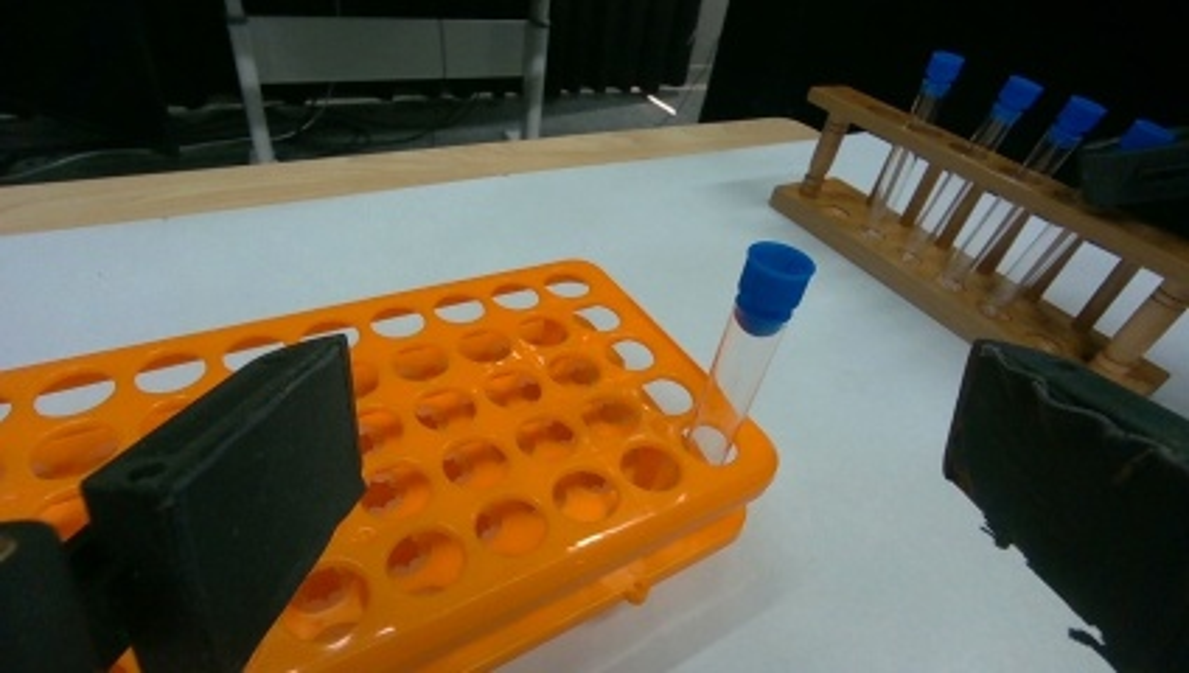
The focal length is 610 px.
In terms of distance to the camera, between the wooden rack near x=820, y=203 and the blue cap near x=778, y=270 the larger belongs to the wooden rack.
Physically, the blue cap near x=778, y=270 is about 0.9 inches in length.
A gripper closing on the blue cap near x=778, y=270 needs an opening of about 0.6 inches.
